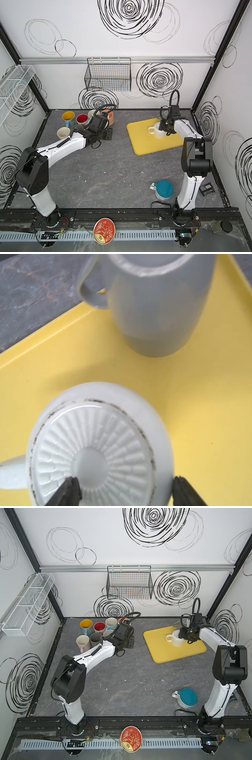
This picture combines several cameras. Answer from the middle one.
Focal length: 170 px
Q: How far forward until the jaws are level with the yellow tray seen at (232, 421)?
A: 6.7 centimeters
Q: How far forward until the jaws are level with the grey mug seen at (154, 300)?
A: 4.8 centimeters
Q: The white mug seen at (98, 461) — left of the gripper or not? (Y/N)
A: Y
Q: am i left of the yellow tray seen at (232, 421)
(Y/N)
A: Y
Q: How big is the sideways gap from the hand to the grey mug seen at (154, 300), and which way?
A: right: 1.8 centimeters
